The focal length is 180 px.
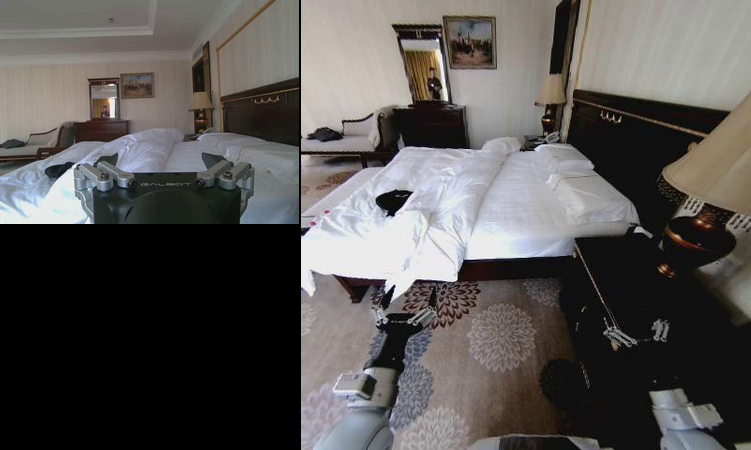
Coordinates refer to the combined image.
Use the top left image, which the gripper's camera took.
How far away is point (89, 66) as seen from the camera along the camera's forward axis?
437.5cm

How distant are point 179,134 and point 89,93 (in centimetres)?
282.1

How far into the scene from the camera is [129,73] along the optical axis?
4.414 m

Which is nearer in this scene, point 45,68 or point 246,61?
point 246,61

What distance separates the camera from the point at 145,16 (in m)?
3.047

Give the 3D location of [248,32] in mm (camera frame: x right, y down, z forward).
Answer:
(1114, -936, 2079)

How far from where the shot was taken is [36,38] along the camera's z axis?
335.0 cm

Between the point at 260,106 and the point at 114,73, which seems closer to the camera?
the point at 260,106

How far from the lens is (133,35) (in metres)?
3.516

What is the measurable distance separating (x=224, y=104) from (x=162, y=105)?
1.969 m

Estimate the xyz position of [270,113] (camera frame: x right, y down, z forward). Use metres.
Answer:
(1.126, -0.014, 1.717)

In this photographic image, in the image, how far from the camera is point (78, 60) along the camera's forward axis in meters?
4.359

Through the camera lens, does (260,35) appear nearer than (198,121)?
Yes

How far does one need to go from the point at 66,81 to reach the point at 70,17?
172.6 centimetres

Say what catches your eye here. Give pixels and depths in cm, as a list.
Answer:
- clothes (58, 169): 111.6 cm
- bed (187, 156): 165.3 cm

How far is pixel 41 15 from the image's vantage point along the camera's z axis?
286.2 cm

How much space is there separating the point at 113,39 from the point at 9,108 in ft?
9.822

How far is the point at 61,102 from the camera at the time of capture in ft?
14.233
